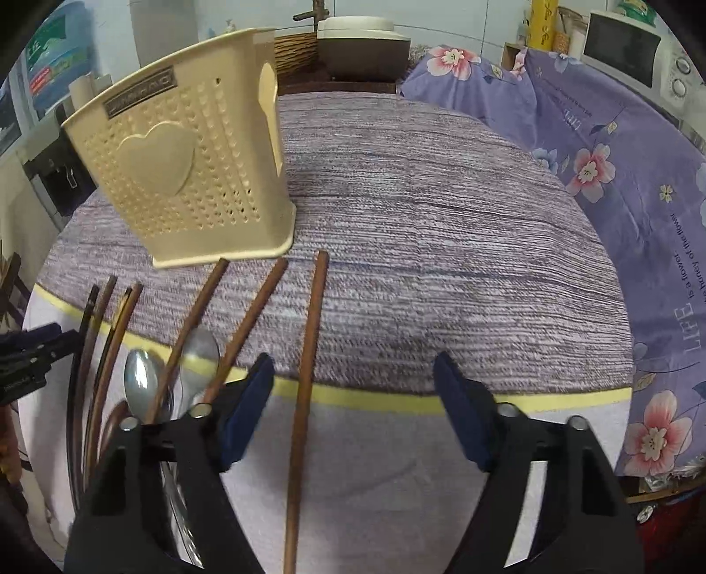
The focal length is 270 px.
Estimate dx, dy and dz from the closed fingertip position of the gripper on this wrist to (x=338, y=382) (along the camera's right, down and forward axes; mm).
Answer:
(-9, 17, 14)

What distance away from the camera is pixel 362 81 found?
0.54 metres

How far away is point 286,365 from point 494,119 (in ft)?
2.34

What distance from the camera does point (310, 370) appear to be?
146mm

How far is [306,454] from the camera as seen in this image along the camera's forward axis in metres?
0.12

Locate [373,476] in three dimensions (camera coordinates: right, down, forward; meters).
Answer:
(0.010, 0.096, 0.112)

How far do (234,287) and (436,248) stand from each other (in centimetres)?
15.2

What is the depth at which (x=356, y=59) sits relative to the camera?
1.570ft

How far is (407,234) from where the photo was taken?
206 mm

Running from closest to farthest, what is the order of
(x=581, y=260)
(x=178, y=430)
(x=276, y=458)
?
1. (x=178, y=430)
2. (x=276, y=458)
3. (x=581, y=260)

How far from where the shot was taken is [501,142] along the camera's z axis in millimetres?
309

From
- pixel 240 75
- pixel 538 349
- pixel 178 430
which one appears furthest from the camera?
pixel 538 349

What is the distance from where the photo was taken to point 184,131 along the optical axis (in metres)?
0.10

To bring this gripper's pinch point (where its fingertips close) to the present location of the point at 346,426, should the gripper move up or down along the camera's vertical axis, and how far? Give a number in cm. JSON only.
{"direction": "down", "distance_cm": 3.8}

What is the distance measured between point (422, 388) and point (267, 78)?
0.20 meters

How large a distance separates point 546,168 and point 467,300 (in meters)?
0.28

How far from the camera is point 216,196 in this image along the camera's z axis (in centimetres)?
14.8

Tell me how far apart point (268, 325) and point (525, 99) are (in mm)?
855

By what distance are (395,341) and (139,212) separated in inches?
7.86

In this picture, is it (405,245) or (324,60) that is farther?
(324,60)

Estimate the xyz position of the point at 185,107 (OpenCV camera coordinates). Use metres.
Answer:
(-0.084, -0.088, 0.094)

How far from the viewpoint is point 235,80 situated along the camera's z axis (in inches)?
3.49

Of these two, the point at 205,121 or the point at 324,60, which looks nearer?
the point at 205,121

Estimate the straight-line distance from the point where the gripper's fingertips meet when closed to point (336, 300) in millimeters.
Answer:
53

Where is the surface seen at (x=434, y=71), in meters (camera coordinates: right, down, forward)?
(0.201, -0.531, 0.498)

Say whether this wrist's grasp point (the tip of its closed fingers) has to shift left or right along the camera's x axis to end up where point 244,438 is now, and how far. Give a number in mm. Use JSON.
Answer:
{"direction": "left", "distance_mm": 36}

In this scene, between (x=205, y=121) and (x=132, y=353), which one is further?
(x=132, y=353)
